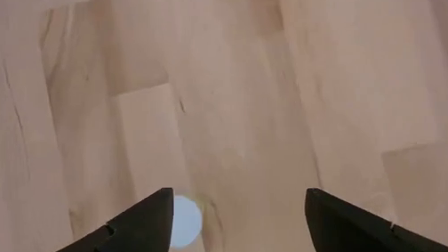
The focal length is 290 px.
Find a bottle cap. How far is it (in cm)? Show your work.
Location: (185, 221)
Edge pixels: (185, 246), (189, 199)
Size in the image = √((189 − 185)² + (246 − 199)²) = 47 px
Physical size ≈ 2.4 cm
Distance = focal length × physical size ÷ size in the image = 290 × 2.4 ÷ 47 = 14.8 cm
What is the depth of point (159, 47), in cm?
21.9
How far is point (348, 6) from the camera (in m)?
0.218
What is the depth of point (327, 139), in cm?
21.2
